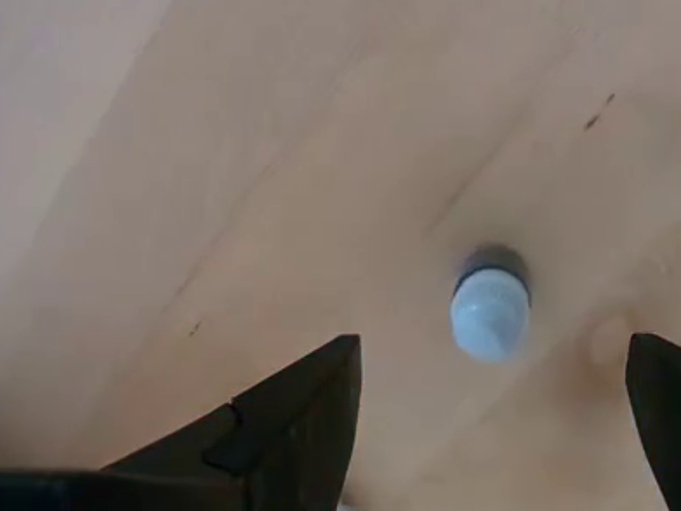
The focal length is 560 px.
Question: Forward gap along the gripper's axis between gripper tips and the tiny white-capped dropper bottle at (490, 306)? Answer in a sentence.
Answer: Along where the gripper points, the separation between its tips and the tiny white-capped dropper bottle at (490, 306) is 16 mm.

